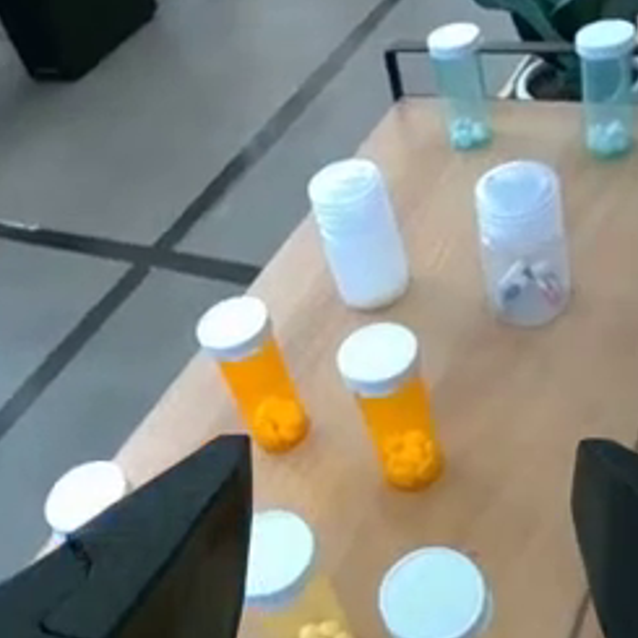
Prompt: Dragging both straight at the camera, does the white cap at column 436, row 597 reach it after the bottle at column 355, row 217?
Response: no

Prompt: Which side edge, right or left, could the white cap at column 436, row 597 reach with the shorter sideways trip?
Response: right

